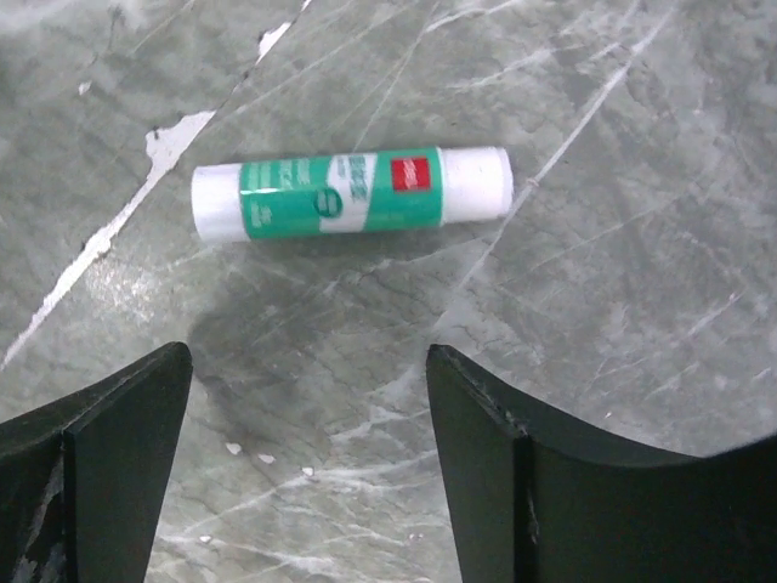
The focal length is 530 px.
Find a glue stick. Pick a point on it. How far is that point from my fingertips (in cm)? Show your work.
Where the fingertips would meet: at (308, 355), depth ≈ 14.9 cm
Glue stick: at (431, 187), depth ≈ 13.0 cm
Forward = object depth − fingertip depth = 13.0 − 14.9 = -1.9 cm
Right of the fingertips ≈ 3.1 cm
Down from the fingertips ≈ -4.4 cm
Straight-line distance = √(forward² + right² + down²) = √((-1.9)² + 3.1² + (-4.4)²) = 5.7 cm
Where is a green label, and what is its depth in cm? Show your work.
Position in the image: (350, 193)
Opposite edges: (242, 201), (441, 186)
Size in pixels = √((441 − 242)² + (201 − 186)²) = 200 px
Real size ≈ 4.9 cm
Depth = focal length × real size ÷ size in pixels = 530 × 4.9 ÷ 200 = 13.0 cm
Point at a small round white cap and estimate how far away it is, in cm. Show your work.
Position in the image: (475, 167)
Opposite edges: (476, 149), (478, 220)
Size in pixels = √((478 − 476)² + (220 − 149)²) = 71 px
Real size ≈ 1.8 cm
Depth = focal length × real size ÷ size in pixels = 530 × 1.8 ÷ 71 = 13.4 cm
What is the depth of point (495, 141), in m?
0.14
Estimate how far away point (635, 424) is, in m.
0.16
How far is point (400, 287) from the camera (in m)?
0.15
